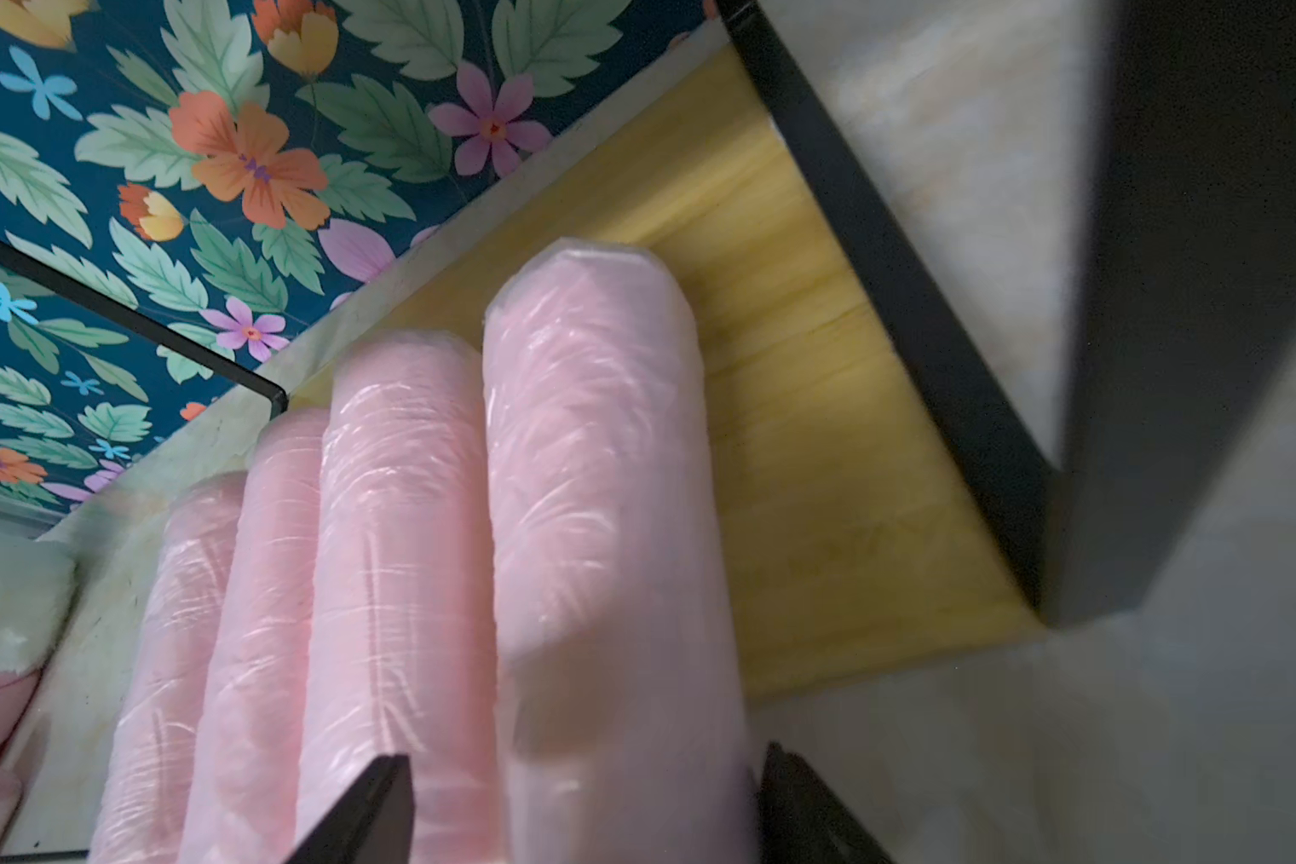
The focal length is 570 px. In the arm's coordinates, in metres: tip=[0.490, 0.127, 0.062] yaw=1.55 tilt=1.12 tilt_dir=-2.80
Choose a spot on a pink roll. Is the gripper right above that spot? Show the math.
Pink roll: at (597, 492)
Going straight down, the gripper lands at: (572, 786)
Error right in the picture ≈ 0.015 m
Error up in the picture ≈ 0.041 m
Picture right, in the arm's axes = (cos(yaw), sin(yaw)) = (cos(1.55), sin(1.55)) = (0.021, 1.000)
Picture up, in the arm's axes = (-sin(yaw), cos(yaw)) = (-1.000, 0.021)
Move = error right · picture right + error up · picture up = 0.015 · (0.021, 1.000) + 0.041 · (-1.000, 0.021) = (-0.041, 0.016) m
New position = tip + move = (0.490, 0.127) + (-0.041, 0.016) = (0.449, 0.143) m
Length of the move = √((-0.041)² + 0.016²) = 0.044 m
Lined up (within 0.02 m)? 0.044 ≥ 0.02, so no
